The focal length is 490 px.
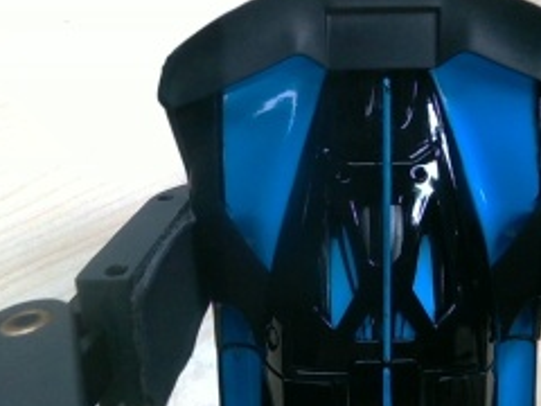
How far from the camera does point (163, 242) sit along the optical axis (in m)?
0.080

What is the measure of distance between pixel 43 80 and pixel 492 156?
23.9cm

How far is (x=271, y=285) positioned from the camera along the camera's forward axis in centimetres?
8.2

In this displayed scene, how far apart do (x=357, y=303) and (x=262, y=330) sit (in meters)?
0.017

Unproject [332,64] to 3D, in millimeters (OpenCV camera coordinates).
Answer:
(9, -21, 72)

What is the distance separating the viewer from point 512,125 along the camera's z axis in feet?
0.235

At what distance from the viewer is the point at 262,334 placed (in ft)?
0.278

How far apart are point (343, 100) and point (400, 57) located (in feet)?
0.035

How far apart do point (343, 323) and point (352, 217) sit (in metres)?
0.018

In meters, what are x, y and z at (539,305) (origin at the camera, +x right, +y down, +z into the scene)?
(0.047, 0.018, 0.082)

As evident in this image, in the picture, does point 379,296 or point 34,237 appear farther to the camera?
point 34,237

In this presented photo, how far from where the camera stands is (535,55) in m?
0.068

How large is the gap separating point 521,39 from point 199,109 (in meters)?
0.050

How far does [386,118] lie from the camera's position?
0.240 feet

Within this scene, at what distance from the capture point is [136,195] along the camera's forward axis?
0.214 metres

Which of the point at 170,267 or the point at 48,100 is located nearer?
the point at 170,267

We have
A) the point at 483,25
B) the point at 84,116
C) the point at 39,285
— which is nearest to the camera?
the point at 483,25

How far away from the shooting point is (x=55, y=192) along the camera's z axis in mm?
213

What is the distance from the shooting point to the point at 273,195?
79 mm

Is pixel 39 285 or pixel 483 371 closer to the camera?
pixel 483 371

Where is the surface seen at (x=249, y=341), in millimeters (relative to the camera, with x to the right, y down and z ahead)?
(-3, 24, 86)

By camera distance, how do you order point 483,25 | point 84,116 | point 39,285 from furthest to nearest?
point 84,116, point 39,285, point 483,25

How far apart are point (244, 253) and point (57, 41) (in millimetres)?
239
